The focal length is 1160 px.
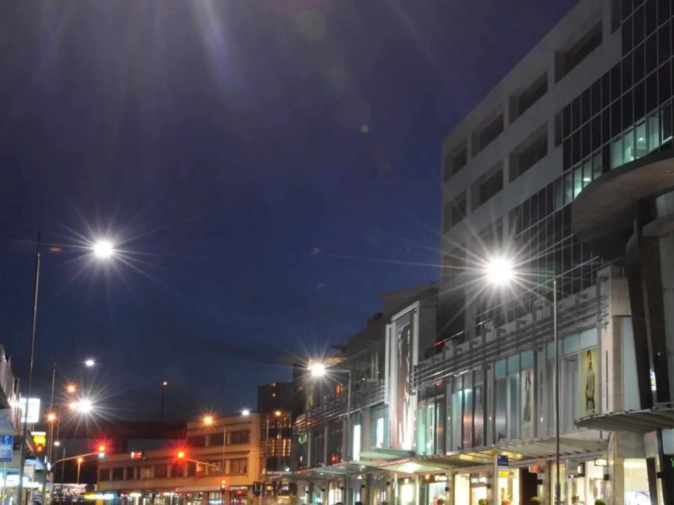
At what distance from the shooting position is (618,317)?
171 ft

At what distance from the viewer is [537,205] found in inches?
2637

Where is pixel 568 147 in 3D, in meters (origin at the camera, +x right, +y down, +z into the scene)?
(12.52, -5.70, 61.99)

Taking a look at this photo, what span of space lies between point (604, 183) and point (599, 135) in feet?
36.7

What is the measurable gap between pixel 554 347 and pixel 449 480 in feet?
84.5

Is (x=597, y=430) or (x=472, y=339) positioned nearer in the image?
(x=597, y=430)

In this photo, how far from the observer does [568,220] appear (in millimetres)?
61878

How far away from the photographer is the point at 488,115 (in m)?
78.7

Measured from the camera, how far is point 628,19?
5486 centimetres

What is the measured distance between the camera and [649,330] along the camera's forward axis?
48.4 metres

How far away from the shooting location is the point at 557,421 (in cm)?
4992

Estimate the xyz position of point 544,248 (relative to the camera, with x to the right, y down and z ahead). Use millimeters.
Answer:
(11728, -201, 65026)

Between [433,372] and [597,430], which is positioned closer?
[597,430]

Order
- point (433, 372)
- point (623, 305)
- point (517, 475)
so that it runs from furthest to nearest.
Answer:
point (433, 372) → point (517, 475) → point (623, 305)

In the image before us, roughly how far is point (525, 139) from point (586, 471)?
898 inches

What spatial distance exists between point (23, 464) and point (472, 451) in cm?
2762

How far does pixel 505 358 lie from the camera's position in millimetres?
66393

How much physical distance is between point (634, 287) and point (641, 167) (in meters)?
7.03

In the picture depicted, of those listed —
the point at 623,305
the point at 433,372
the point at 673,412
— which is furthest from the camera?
the point at 433,372

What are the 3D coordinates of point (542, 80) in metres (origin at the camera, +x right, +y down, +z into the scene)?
(12.37, -10.37, 69.29)

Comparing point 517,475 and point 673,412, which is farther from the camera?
point 517,475

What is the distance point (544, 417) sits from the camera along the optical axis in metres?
59.9

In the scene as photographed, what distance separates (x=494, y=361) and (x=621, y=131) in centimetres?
1822
